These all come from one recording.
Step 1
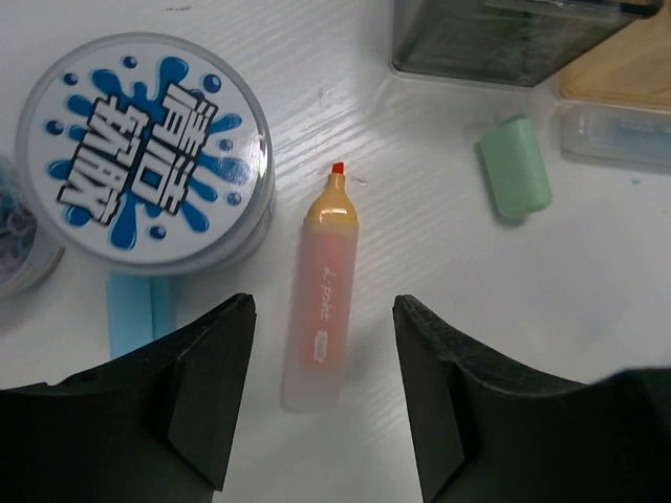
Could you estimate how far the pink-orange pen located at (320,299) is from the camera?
Looks like 16.7 cm.

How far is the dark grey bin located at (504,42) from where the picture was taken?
It's 15.5 cm away.

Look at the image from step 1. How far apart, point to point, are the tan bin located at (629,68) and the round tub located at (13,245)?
24.1 cm or so.

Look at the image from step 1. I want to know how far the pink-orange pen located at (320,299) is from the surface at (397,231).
~4.8 cm

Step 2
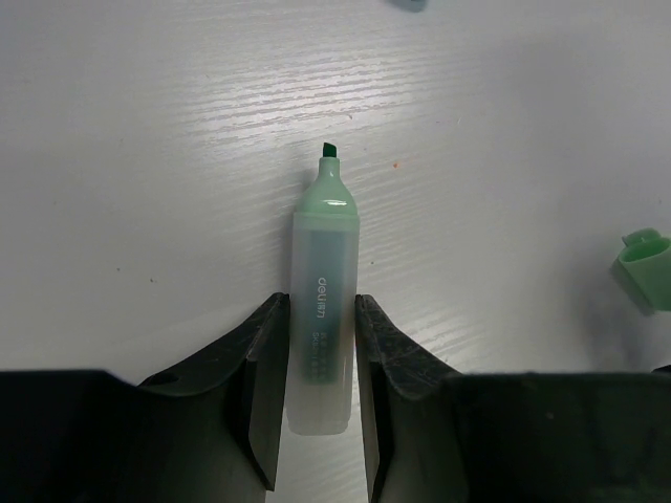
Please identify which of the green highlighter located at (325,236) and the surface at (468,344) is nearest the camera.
Closer: the green highlighter located at (325,236)

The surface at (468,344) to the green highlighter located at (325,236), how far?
Best guess: 8.9 cm.

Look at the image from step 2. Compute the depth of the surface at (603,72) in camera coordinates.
20.6 cm.

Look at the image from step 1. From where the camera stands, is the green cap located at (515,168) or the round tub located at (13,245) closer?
The round tub is closest.

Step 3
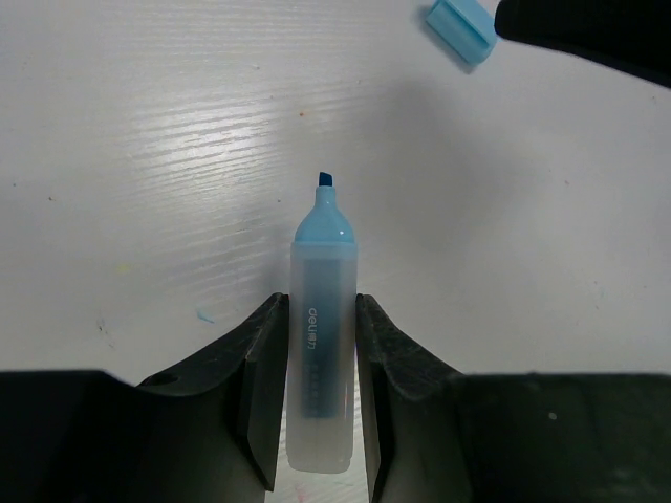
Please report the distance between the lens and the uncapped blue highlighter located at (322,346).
Around 14.0 cm.

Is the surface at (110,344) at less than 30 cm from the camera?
Yep.

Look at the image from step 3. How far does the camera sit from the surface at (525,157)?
24.3 cm or so.

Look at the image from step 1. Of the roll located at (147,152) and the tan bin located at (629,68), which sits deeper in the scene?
The tan bin, by depth.

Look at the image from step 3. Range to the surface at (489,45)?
The surface at (489,45) sits about 22.1 cm away.

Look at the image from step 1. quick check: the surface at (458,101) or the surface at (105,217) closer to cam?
Going with the surface at (105,217).

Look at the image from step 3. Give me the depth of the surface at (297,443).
Somewhere near 14.1 cm.

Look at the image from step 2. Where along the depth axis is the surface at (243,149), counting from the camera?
Somewhere near 15.1 cm.

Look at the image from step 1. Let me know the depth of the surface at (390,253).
It's 18.5 cm away.

